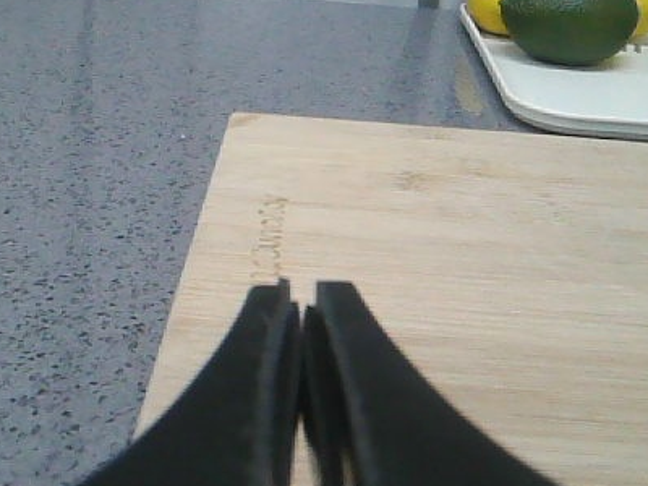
How far away does the point at <49, 294> sit from the point where this was shot? Round it.
Answer:
about 26 centimetres
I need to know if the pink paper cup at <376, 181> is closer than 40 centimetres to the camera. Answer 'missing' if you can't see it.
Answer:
missing
Tell me the distance from the camera to the point at <491, 295>. Round it.
Answer:
about 26 centimetres
Give the pixel coordinates of any tray. Answer 'missing' if you can't see it.
Answer:
<592, 91>
